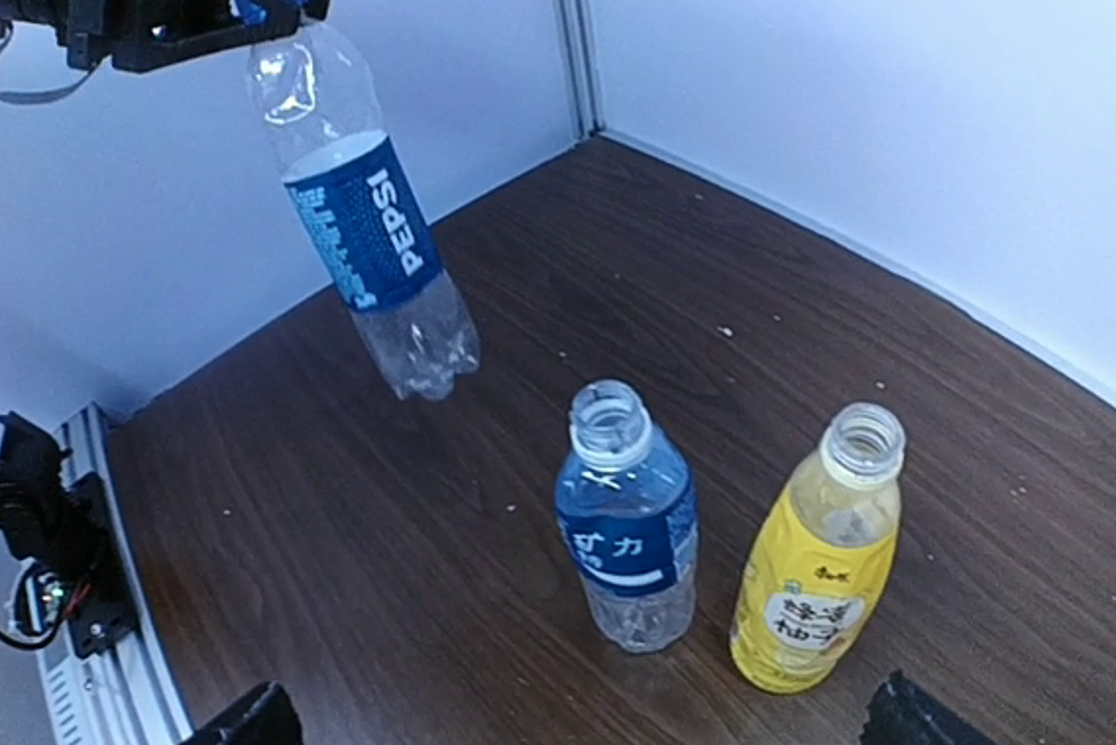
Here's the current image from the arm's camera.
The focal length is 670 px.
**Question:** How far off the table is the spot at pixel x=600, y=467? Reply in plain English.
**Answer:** It's 7.4 inches up.

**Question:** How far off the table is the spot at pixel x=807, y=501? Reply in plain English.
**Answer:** It's 7.1 inches up.

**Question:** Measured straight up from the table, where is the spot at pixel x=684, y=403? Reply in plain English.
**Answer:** Its height is 0.0 inches.

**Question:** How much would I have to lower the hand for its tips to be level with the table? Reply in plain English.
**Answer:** The tips are 11.6 inches up.

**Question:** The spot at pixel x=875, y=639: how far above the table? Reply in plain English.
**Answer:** Its height is 0.0 inches.

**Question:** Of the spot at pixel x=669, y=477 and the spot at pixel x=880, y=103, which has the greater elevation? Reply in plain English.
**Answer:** The spot at pixel x=669, y=477 is higher.

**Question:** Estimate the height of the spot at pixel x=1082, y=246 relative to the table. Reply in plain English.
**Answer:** Its height is 4.0 inches.

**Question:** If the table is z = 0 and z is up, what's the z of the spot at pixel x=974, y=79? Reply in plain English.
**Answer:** It's 7.9 inches up.

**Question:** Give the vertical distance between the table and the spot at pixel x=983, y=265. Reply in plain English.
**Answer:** It's 1.4 inches up.

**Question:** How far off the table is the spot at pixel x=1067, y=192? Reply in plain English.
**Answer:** It's 5.6 inches up.

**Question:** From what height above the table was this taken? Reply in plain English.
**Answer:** It's 15.7 inches up.

